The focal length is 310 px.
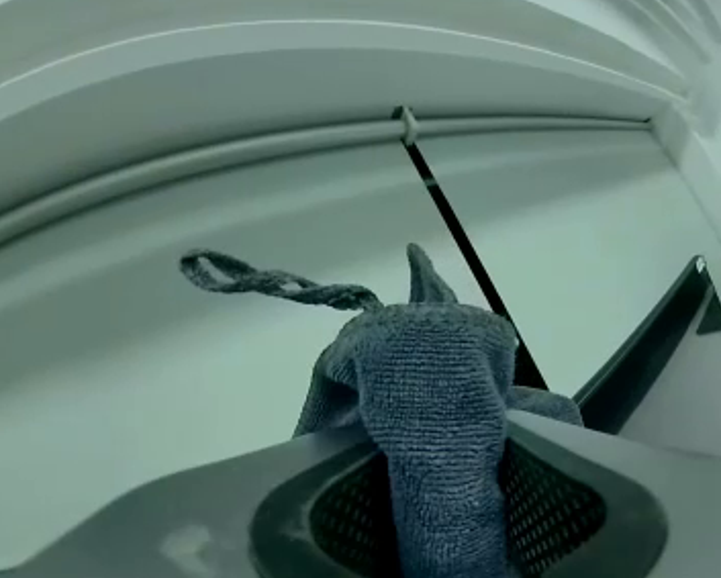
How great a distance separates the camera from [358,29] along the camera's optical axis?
50.2cm

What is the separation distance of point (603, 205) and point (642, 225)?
0.750ft

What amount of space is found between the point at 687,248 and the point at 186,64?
68.57 inches

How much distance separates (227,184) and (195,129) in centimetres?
12.2

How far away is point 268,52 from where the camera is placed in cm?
44.1

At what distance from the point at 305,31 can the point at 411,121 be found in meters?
0.311

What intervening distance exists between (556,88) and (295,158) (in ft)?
2.758

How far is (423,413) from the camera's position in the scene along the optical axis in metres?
0.075

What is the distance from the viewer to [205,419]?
460 millimetres

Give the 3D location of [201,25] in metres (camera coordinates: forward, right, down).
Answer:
(0.470, -0.340, -0.487)

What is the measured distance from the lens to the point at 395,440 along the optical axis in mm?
78

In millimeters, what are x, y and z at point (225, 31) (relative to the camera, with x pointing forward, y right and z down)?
(436, -261, -432)

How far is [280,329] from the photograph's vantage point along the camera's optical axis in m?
0.523

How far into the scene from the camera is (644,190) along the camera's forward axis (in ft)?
2.931

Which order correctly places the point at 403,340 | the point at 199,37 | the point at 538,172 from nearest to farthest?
the point at 403,340 < the point at 199,37 < the point at 538,172

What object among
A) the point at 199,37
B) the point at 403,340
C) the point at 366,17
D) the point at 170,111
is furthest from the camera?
the point at 366,17

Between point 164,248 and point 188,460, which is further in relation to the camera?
point 164,248

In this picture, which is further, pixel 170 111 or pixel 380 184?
pixel 380 184

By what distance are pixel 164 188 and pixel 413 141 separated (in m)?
0.555

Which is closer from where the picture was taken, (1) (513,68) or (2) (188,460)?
(2) (188,460)

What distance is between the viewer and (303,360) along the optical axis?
0.513 metres

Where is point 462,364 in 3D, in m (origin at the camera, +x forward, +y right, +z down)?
(0.074, 0.025, 0.020)

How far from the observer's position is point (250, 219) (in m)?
0.572
